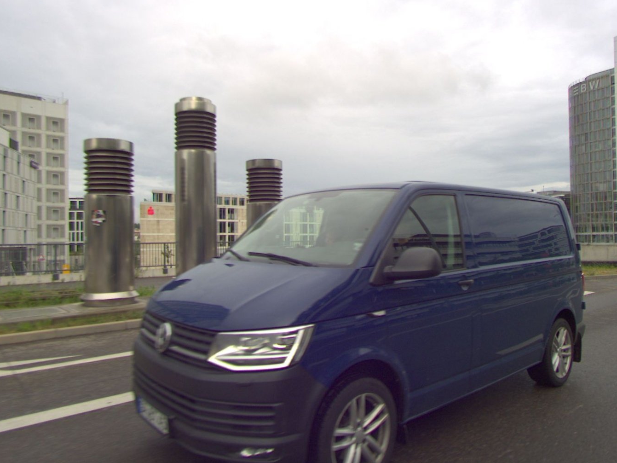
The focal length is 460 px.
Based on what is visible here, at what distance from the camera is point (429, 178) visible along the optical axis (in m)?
3.65

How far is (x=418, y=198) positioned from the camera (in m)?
3.27

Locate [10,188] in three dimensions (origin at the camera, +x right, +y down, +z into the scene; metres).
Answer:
(-49.87, -7.00, 76.17)

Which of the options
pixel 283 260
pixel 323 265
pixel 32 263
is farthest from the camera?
pixel 32 263

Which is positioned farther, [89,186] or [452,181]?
[89,186]

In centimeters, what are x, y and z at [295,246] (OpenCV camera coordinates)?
(-10, 12, 374)

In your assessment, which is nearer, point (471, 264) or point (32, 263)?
point (471, 264)

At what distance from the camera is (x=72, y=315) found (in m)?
7.51

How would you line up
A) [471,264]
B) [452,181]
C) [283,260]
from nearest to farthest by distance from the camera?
[283,260], [471,264], [452,181]

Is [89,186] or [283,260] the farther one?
[89,186]

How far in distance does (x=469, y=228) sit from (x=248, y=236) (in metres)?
1.89

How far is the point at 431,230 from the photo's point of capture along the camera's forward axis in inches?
153

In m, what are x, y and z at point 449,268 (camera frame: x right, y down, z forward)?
(1.05, 0.26, 3.40)

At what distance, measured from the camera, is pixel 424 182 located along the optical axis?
341 centimetres

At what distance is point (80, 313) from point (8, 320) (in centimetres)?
104

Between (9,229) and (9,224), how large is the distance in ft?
2.76

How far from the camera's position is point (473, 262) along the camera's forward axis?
3.55 meters

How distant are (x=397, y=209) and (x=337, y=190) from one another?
0.71 metres

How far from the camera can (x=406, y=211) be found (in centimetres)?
314

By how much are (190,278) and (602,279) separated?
15545 mm

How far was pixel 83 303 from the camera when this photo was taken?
340 inches

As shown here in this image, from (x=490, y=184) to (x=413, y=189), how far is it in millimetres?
1407

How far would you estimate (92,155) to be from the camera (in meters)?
8.56
